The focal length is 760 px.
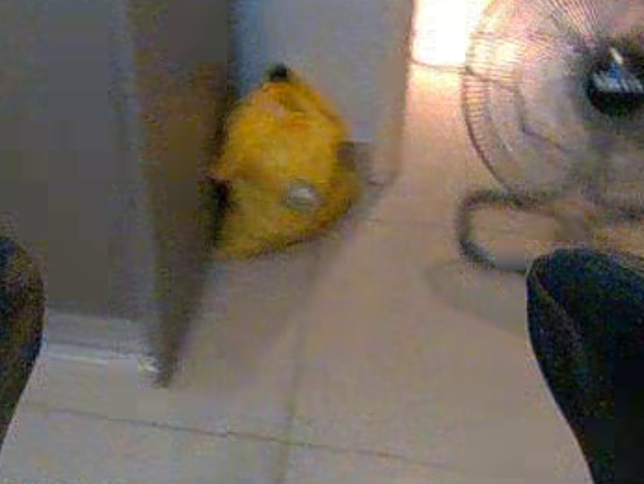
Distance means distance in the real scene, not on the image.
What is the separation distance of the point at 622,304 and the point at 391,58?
1.27m

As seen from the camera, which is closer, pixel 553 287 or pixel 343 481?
pixel 553 287

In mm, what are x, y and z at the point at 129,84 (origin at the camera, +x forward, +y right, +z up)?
(835, -220, 179)

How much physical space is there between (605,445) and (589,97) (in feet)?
3.75

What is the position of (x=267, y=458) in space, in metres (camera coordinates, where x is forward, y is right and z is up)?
(0.963, -0.071, -0.272)

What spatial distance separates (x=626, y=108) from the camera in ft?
3.75

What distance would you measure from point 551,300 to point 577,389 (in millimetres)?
12

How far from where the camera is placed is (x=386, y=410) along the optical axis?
1.04m

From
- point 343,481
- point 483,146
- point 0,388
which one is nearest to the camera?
point 0,388

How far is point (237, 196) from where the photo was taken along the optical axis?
121.1 cm

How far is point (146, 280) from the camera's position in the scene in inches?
38.20

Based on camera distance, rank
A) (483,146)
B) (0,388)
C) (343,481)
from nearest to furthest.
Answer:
(0,388), (343,481), (483,146)

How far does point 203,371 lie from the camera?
41.59 inches

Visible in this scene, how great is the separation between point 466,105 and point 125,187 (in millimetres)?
602

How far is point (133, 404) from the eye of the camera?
39.47 inches

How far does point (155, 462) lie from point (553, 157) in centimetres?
78.7

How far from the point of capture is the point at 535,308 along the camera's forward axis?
0.11 metres

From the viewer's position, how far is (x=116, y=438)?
3.149ft

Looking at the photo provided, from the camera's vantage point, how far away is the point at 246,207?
3.973 feet

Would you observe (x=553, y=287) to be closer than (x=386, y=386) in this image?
Yes

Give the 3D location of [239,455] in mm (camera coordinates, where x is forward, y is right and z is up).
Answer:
(962, -106, -268)

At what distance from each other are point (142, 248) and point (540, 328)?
0.88 m
